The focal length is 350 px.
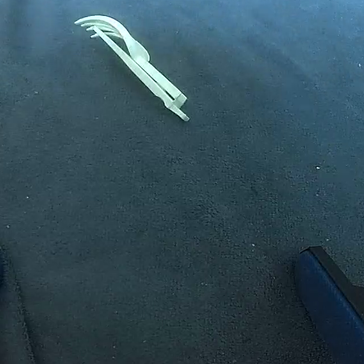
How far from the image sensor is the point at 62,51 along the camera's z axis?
152 millimetres

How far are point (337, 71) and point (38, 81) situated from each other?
140 millimetres

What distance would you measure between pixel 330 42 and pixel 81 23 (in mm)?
133

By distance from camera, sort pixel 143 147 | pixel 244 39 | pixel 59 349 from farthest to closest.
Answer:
pixel 244 39 → pixel 143 147 → pixel 59 349

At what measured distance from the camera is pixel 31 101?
13.4 centimetres

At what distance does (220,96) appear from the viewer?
13.9cm

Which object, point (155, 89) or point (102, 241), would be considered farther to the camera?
point (155, 89)

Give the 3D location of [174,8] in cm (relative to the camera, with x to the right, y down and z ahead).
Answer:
(-0.3, -9.4, 17.6)

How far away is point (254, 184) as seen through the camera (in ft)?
0.384

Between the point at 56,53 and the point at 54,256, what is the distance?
0.099 meters

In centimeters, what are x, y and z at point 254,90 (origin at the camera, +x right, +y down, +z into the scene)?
(3.1, -3.8, 14.2)

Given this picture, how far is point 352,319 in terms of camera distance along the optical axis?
72mm

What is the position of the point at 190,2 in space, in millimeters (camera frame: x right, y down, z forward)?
(6, -101, 181)

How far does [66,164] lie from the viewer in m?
0.118

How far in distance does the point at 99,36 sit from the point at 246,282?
126 millimetres

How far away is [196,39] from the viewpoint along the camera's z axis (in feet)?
0.526

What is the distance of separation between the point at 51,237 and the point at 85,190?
20mm

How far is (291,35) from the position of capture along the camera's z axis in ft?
0.549

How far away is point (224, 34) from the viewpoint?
164mm

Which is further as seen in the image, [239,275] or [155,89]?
[155,89]

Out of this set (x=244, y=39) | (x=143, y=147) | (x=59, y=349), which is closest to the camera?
(x=59, y=349)

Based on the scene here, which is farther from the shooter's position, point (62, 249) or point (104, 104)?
point (104, 104)

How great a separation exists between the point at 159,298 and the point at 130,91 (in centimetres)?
8.3
